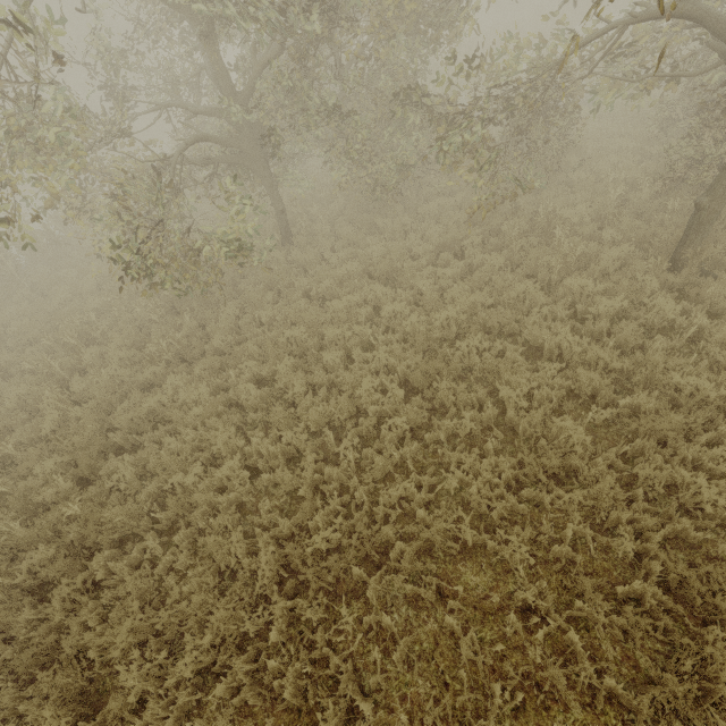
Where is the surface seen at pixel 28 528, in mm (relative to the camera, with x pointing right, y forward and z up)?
(-5723, 6219, -2828)

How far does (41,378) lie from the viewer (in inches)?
361

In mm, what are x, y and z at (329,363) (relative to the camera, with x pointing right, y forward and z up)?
(-680, 7375, -12)

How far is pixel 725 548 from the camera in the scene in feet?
13.9

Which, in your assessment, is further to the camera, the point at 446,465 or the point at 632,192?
the point at 632,192

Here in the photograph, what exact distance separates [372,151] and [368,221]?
189 cm

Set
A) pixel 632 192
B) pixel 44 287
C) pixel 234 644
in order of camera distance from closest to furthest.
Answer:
1. pixel 234 644
2. pixel 632 192
3. pixel 44 287

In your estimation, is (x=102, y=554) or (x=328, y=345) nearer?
(x=102, y=554)

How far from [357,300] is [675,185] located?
8.37 metres

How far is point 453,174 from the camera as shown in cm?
1212

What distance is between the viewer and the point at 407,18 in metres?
8.45

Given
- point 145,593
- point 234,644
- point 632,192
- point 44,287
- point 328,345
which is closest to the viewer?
point 234,644

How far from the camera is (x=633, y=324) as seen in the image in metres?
6.16

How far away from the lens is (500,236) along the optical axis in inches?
374

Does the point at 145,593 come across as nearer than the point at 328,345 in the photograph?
Yes

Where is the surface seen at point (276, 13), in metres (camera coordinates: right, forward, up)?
(-1.40, 5.87, 5.66)

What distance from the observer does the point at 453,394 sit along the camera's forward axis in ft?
21.7

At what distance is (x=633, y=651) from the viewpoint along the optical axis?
12.7ft

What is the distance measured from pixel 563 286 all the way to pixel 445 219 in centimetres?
412

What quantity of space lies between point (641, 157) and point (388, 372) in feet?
35.2

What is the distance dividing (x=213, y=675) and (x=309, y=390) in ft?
14.7

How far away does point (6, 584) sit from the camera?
5.59 meters

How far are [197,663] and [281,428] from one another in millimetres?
3329
